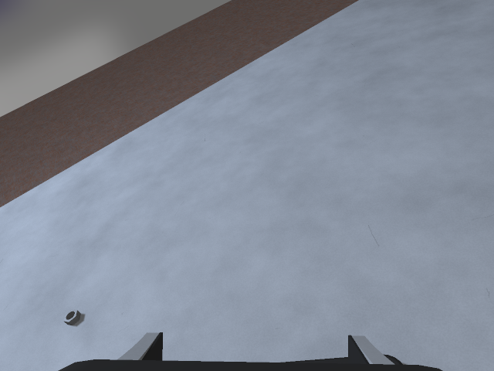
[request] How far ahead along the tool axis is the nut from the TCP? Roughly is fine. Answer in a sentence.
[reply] In the gripper's forward direction, the gap from the tips to the nut measures 12 centimeters.
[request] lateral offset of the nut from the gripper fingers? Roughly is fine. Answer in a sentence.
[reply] I need to move sideways to line up with the nut, and the move is 13 centimeters to the left.
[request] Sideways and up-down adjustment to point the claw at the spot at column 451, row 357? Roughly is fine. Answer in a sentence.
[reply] Along its own axes, the gripper should go toward the spot at column 451, row 357 by 9 centimeters to the right and 1 centimeter down.
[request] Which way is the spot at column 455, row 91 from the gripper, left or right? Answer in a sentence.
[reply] The spot at column 455, row 91 lies to the gripper's right.
